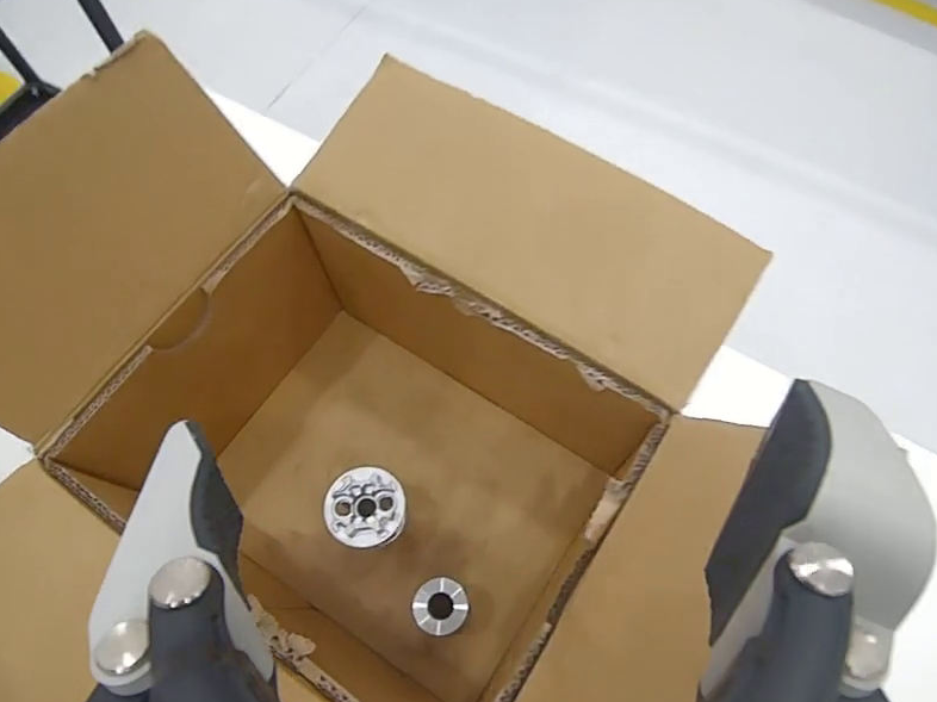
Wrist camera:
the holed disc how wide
5.8 centimeters
